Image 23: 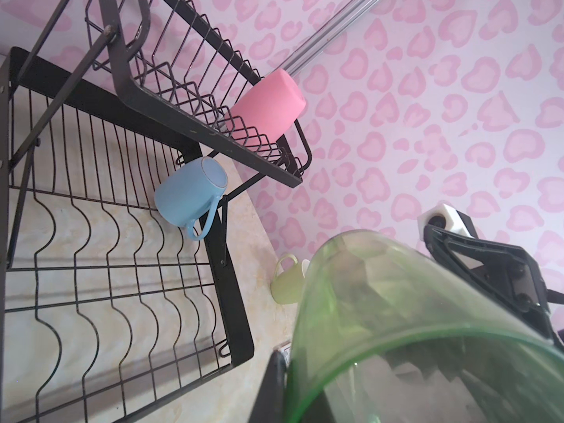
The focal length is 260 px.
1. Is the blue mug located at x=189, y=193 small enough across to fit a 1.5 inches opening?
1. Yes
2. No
2
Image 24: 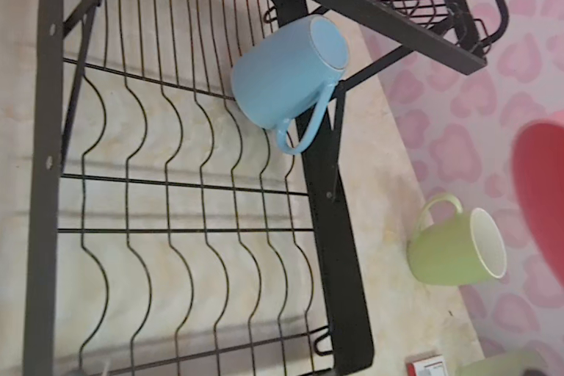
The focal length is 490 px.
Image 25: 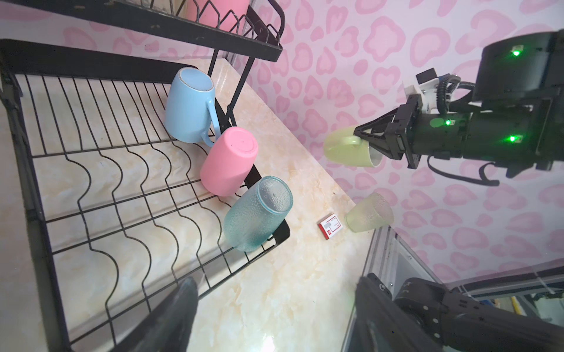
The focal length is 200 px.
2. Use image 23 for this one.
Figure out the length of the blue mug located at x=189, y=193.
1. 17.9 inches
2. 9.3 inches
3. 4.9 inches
3
